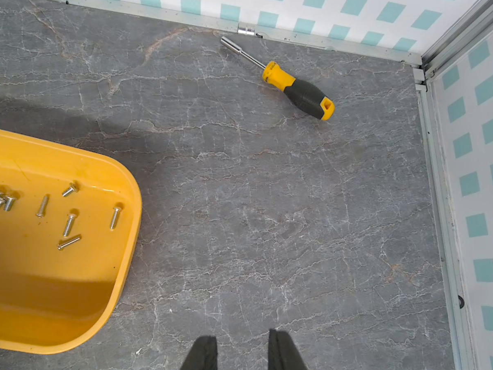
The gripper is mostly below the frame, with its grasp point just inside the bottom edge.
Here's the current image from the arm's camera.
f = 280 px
How far is the yellow-and-black-handled screwdriver at (299, 89) laterally from where the fingertips are? A rough figure will do. Tell me briefly.
Something like 0.07 m right.

what is distance of the yellow-and-black-handled screwdriver at (299, 89) to the camera
A rough figure will do. Tell me briefly.
About 0.38 m from the camera.

In the tool frame, what's the up-or-down component of the offset to the yellow-and-black-handled screwdriver at (299, 89) from the tool axis? A rough figure will do. Tell me briefly.
Looks like 0.05 m up.

